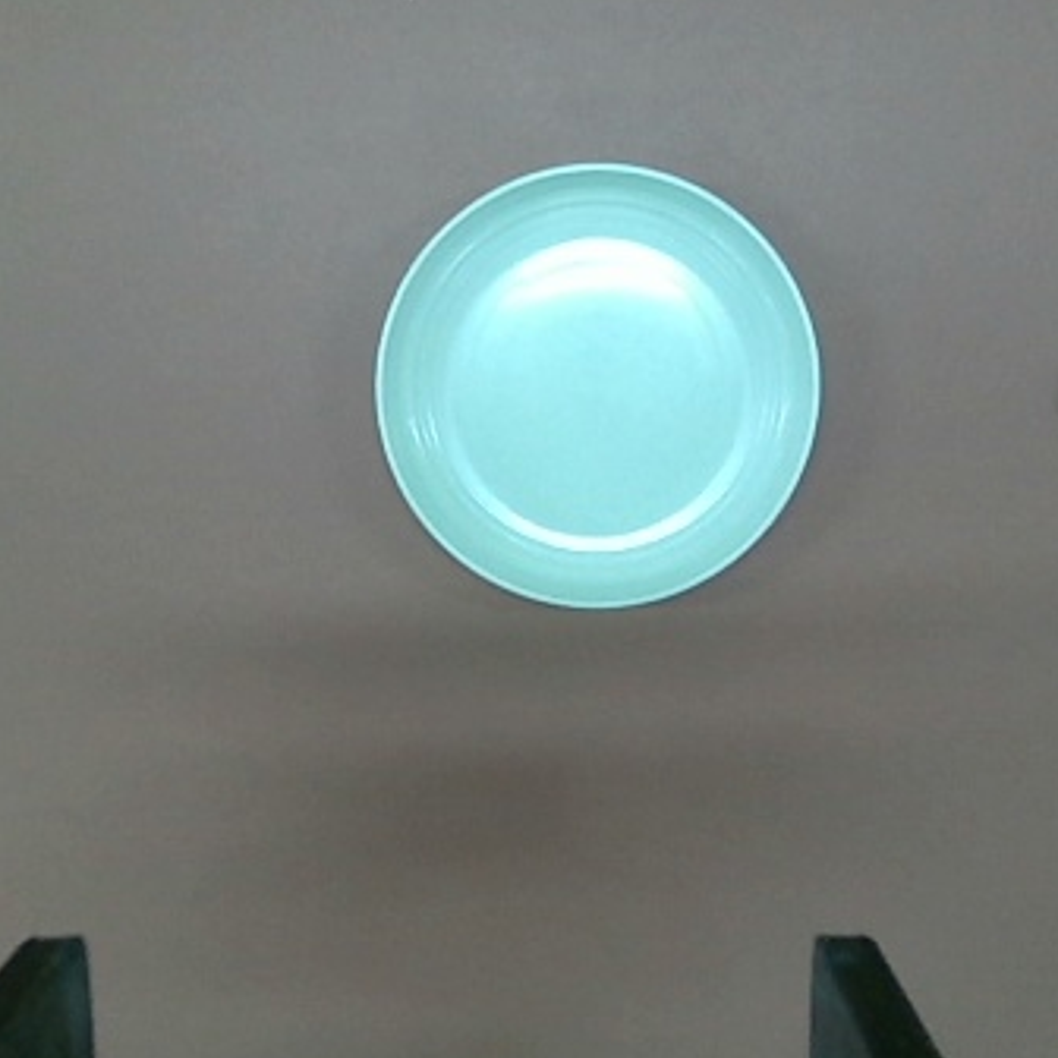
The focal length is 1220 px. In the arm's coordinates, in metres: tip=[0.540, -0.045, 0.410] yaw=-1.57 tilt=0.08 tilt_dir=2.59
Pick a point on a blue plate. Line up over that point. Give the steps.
Blue plate: pixel (596, 363)
Where the gripper would land: (547, 498)
Offset right in the picture ≈ 0.024 m
Offset up in the picture ≈ 0.062 m
Picture right, in the arm's axes = (cos(yaw), sin(yaw)) = (cos(-1.57), sin(-1.57)) = (0.001, -1.000)
Picture up, in the arm's axes = (-sin(yaw), cos(yaw)) = (1.000, 0.001)
Move = offset right × picture right + offset up × picture up = 0.024 × (0.001, -1.000) + 0.062 × (1.000, 0.001) = (0.062, -0.024) m
Target = tip + move = (0.540, -0.045) + (0.062, -0.024) = (0.602, -0.069) m
Length of the move = √(0.062² + (-0.024)²) = 0.066 m
Lined up before moving (within 0.02 m)? 0.066 ≥ 0.02, so no
